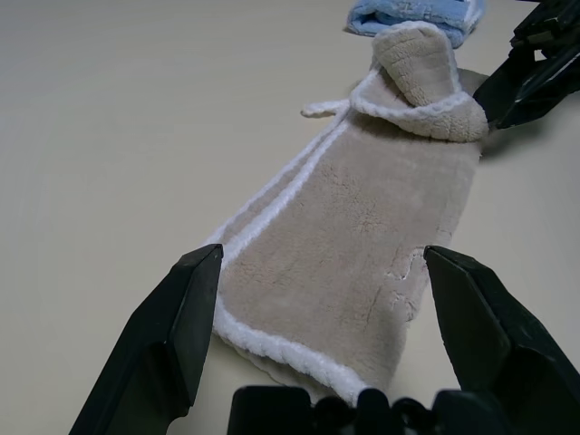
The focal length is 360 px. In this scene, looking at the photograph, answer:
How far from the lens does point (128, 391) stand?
0.064 metres

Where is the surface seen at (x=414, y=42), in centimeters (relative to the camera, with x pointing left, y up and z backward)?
(-10.4, 14.8, -29.5)

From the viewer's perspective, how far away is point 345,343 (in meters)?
0.189

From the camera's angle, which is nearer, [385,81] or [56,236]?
[56,236]

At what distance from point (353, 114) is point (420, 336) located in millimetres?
213

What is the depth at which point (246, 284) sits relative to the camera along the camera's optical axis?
0.209 m

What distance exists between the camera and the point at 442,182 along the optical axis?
281 millimetres

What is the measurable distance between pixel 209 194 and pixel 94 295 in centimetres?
10.6

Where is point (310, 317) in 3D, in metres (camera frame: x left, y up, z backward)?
(-0.011, -0.053, -0.197)

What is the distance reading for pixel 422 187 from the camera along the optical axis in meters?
0.275

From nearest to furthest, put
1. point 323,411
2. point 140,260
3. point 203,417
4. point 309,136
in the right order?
1. point 323,411
2. point 203,417
3. point 140,260
4. point 309,136

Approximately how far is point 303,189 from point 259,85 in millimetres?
204

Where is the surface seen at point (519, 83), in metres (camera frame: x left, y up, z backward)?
(-0.182, 0.108, -0.281)

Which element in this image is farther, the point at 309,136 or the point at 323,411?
the point at 309,136

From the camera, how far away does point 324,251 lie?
0.231 m

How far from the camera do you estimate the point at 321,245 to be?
23.4 cm

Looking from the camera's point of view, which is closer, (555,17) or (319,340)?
(319,340)

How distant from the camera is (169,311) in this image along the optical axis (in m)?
0.081

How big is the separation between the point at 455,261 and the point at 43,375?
0.197 metres

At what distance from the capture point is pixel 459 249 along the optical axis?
0.780 ft

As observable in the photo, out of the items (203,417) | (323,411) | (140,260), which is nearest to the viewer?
(323,411)

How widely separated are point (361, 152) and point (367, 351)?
16.8 cm

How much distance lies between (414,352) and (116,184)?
246 millimetres
